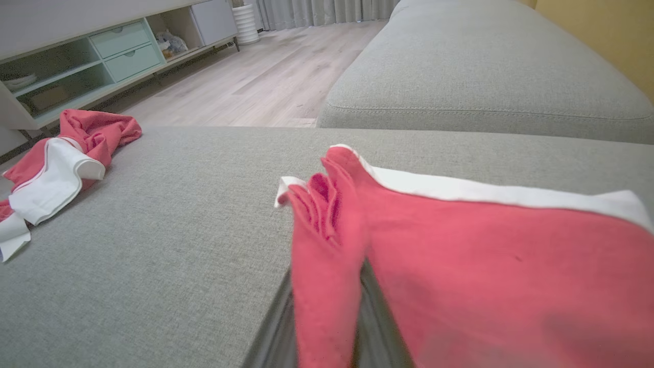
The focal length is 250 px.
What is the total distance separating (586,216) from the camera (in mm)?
140

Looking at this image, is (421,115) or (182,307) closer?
(182,307)

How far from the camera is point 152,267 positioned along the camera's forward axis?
0.180 metres

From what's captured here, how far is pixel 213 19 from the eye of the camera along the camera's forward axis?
224.2 cm

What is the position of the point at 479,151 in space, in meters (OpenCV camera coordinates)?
(0.147, -0.052, 0.242)

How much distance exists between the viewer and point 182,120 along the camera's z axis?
56.79 inches

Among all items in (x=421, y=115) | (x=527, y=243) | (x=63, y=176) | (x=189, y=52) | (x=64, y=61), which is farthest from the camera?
(x=189, y=52)

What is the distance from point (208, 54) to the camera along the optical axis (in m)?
2.706

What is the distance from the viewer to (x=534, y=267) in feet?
0.399

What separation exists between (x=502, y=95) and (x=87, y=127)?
61.5 cm

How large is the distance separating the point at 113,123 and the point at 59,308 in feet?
1.047

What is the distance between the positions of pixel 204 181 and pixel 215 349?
0.558 feet

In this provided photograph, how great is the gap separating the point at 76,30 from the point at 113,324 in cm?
251.4

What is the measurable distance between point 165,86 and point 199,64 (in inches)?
23.34

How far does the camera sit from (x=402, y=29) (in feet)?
2.377

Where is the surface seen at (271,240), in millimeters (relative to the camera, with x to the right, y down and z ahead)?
(-40, 26, 181)

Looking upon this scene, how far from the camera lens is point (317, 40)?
8.167 feet

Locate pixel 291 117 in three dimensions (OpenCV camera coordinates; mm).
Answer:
(-178, -429, 1246)

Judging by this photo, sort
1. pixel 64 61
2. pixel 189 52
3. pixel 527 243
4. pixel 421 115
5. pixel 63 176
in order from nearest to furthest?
pixel 527 243
pixel 63 176
pixel 421 115
pixel 64 61
pixel 189 52

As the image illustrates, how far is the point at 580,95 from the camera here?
357mm

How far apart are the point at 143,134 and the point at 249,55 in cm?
240.5

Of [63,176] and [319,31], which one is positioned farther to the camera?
[319,31]

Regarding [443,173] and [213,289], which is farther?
[443,173]
